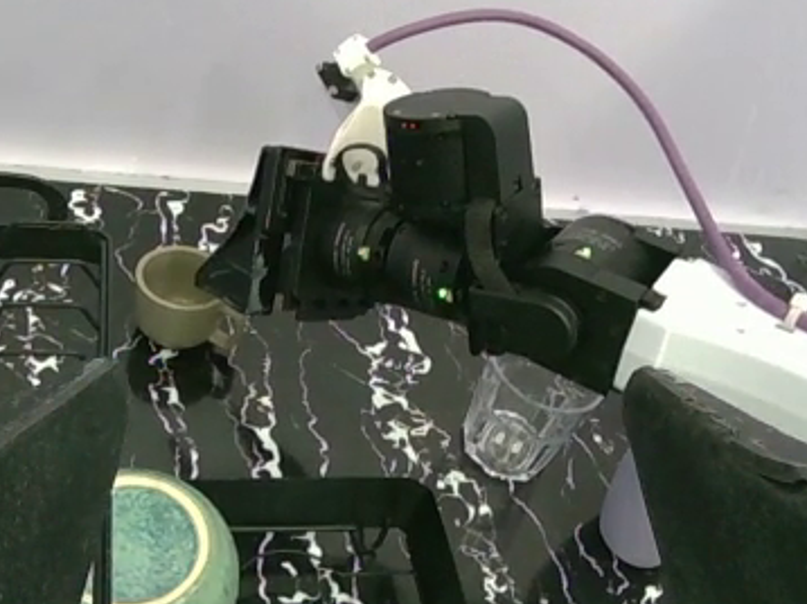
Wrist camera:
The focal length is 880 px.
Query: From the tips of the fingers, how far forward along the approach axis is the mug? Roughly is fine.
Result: about 7 cm
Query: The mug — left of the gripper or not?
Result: yep
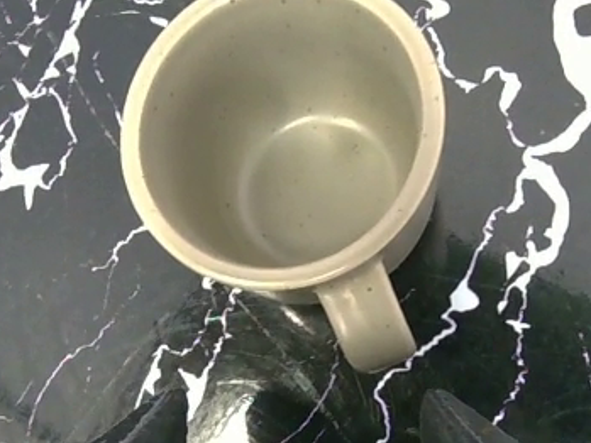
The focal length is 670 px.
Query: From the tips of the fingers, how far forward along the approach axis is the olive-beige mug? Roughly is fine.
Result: about 7 cm
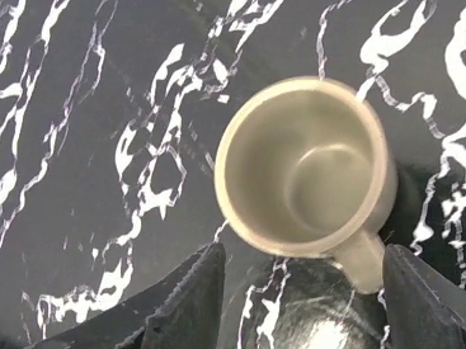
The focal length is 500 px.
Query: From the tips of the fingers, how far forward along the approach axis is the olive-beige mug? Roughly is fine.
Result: about 7 cm
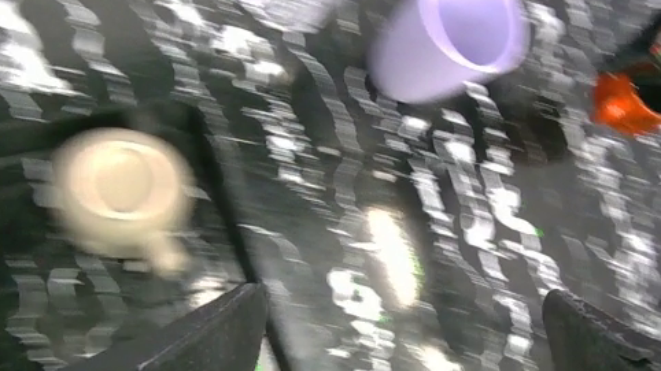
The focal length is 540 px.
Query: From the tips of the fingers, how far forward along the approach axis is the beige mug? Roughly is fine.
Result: about 10 cm
